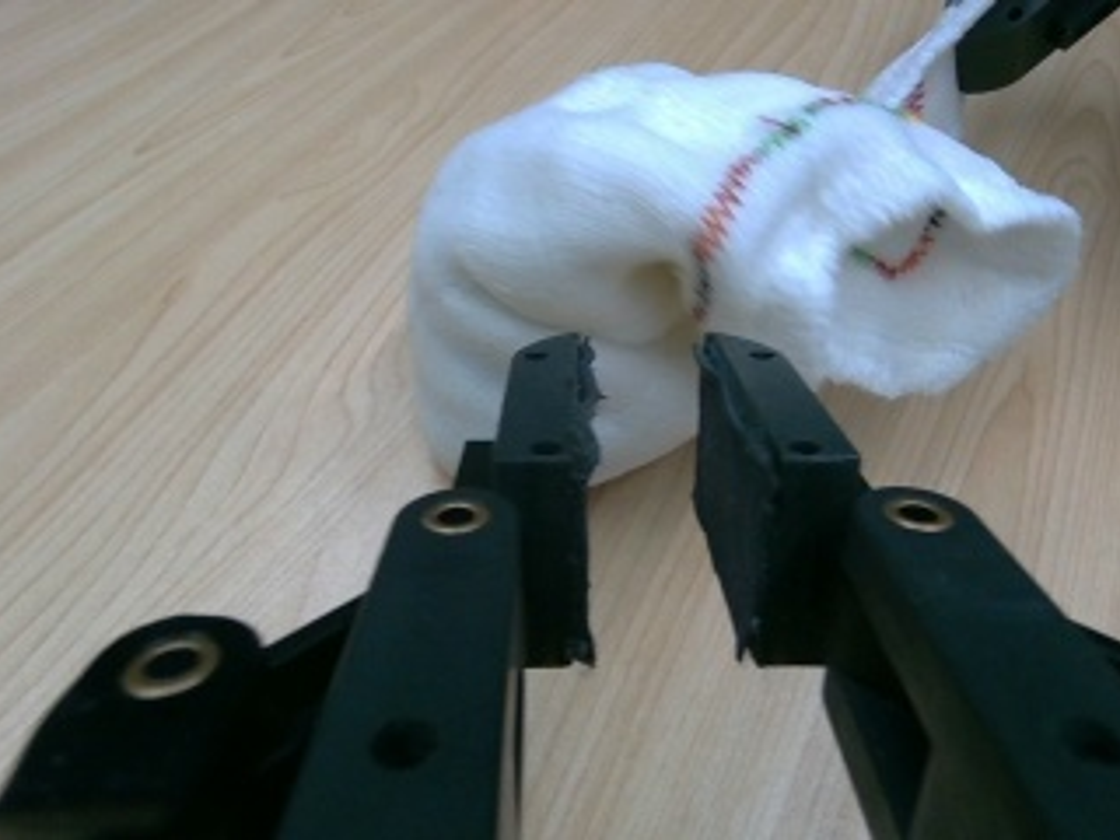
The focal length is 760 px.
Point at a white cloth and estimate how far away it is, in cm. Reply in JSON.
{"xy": [747, 204], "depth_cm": 10.7}
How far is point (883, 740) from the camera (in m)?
0.07
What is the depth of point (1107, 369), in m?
0.21
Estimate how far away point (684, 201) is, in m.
0.11
